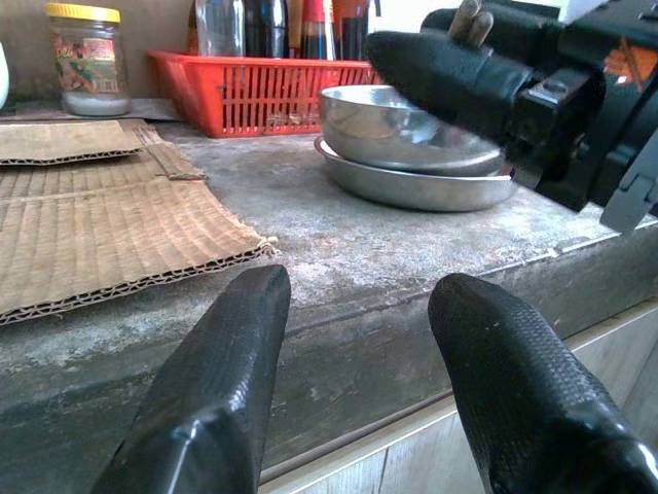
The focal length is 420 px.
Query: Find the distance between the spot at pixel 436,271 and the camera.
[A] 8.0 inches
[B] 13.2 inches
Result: [A] 8.0 inches
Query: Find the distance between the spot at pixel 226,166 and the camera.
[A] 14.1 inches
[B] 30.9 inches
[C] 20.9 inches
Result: [A] 14.1 inches
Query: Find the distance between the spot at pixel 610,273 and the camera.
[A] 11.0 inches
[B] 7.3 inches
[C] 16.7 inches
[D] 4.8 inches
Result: [A] 11.0 inches
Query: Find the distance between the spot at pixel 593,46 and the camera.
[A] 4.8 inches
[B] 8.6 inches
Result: [A] 4.8 inches
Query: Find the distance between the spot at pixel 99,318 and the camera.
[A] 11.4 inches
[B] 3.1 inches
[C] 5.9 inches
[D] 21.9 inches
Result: [C] 5.9 inches
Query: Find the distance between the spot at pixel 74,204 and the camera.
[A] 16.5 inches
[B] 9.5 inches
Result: [B] 9.5 inches
